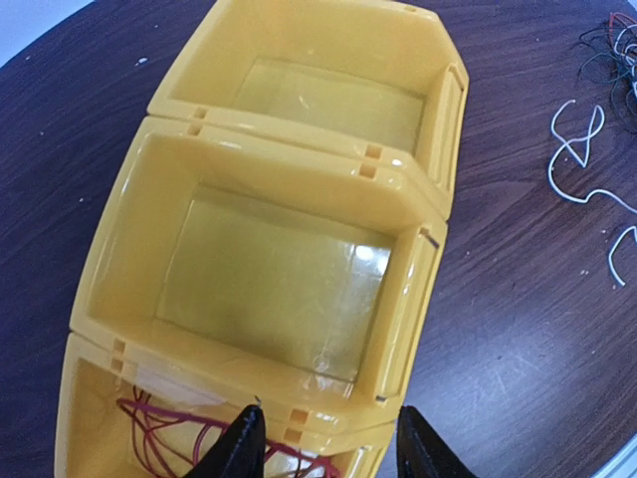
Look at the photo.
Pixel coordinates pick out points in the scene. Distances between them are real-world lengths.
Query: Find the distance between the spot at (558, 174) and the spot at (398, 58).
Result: 165 mm
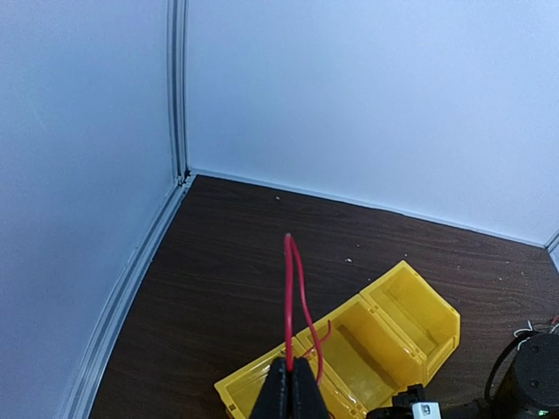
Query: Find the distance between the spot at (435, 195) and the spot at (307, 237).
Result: 362 mm
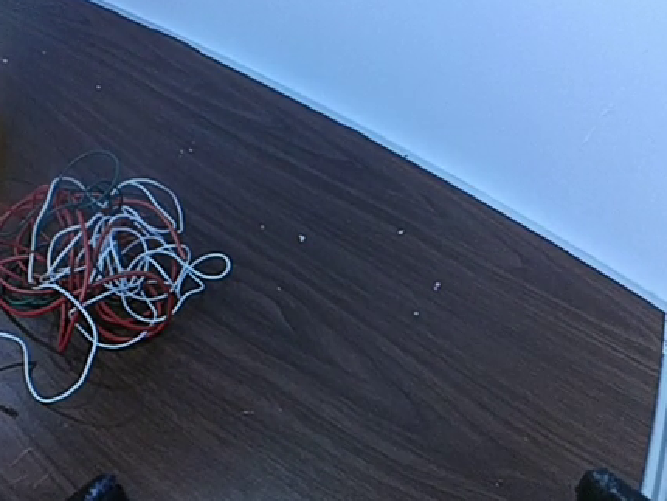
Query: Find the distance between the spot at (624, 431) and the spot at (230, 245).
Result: 340 mm
